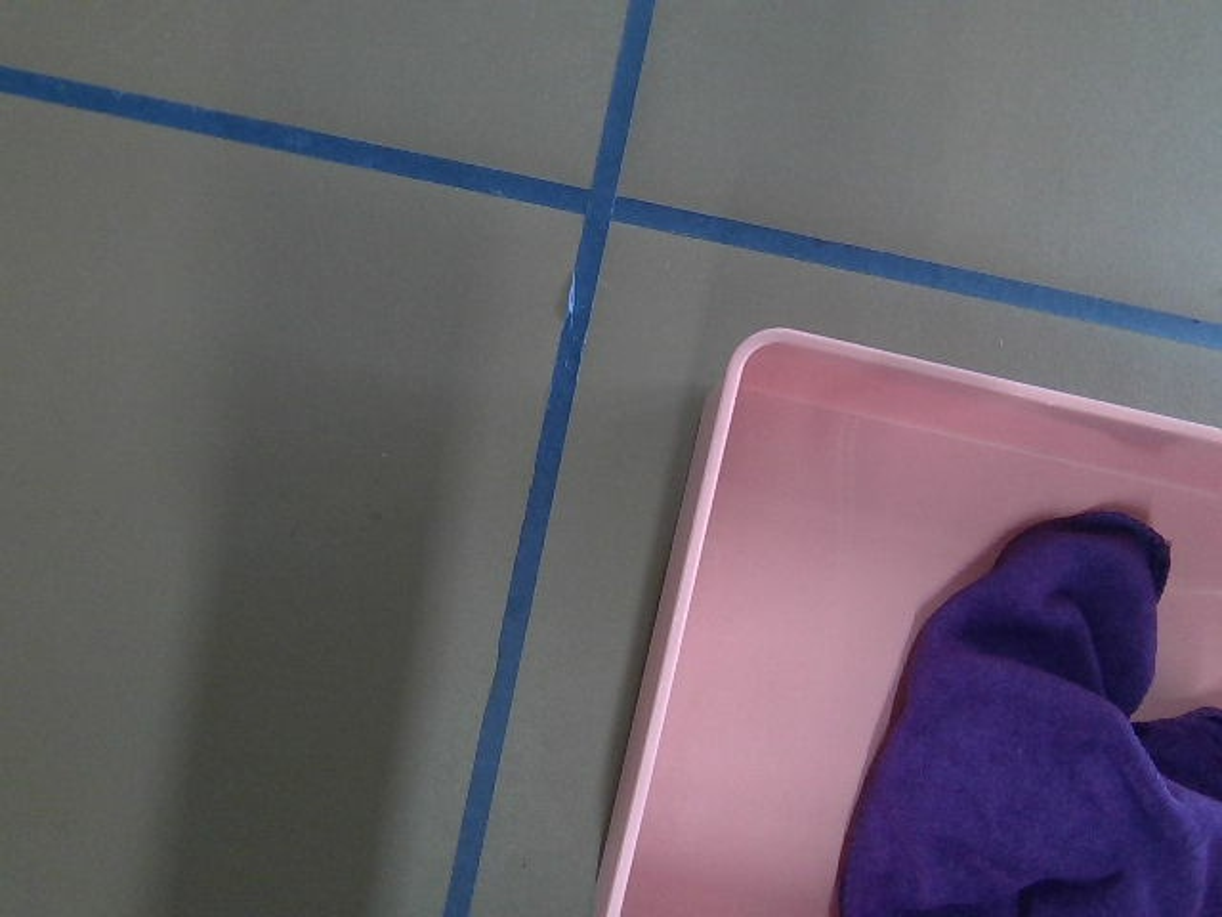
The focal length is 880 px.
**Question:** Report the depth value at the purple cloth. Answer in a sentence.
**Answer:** The photo places the purple cloth at a depth of 320 mm.

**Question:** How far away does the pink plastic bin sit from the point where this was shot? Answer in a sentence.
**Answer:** The pink plastic bin appears at a camera distance of 352 mm.

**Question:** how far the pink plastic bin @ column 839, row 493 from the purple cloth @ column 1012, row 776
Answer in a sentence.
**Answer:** The estimated distance from the purple cloth @ column 1012, row 776 to the pink plastic bin @ column 839, row 493 is 120 mm.

